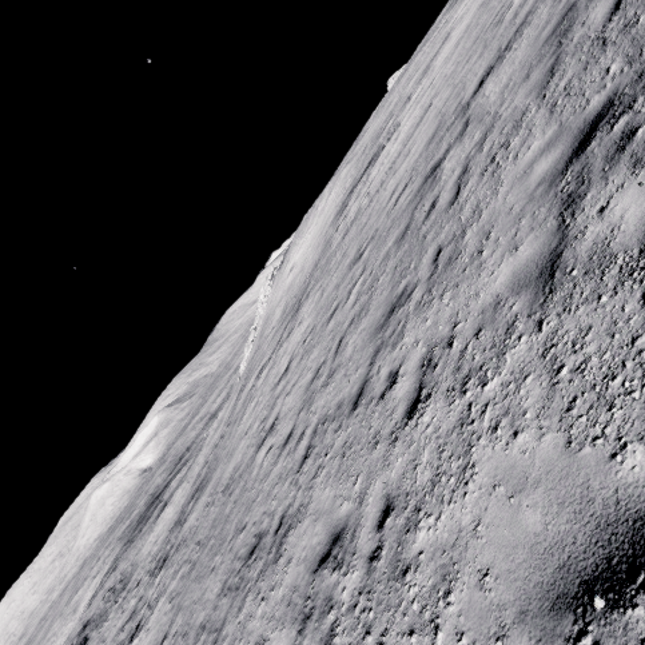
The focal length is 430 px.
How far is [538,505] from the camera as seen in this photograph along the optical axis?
123 inches

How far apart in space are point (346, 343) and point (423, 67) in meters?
21.3

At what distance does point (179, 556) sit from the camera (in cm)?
1956

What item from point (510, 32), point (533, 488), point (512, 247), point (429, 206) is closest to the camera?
point (533, 488)

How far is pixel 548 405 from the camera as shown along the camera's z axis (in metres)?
3.46

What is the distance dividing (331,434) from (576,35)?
7.35m

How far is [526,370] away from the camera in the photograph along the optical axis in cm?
387

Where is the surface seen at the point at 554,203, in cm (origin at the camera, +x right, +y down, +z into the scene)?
(248, -129, 464)

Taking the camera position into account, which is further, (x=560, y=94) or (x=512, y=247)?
(x=560, y=94)

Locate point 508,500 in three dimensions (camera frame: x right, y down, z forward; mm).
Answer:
(1412, 1347, 3412)

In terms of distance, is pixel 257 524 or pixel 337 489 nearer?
pixel 337 489

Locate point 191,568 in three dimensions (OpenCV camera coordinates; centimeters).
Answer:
(-465, 863, 1535)

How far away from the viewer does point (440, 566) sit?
3779 mm

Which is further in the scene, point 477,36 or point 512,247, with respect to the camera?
point 477,36

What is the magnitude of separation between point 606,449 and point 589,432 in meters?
0.18

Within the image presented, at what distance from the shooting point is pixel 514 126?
21.9 ft

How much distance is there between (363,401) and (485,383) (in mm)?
3125

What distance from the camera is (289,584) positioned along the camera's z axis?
21.8 feet

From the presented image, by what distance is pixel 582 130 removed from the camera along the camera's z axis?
480 centimetres

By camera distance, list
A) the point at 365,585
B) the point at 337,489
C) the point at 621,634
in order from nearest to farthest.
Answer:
the point at 621,634 → the point at 365,585 → the point at 337,489

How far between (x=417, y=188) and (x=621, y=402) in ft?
28.7

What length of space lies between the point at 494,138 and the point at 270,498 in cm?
868

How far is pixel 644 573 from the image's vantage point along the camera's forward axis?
235 centimetres
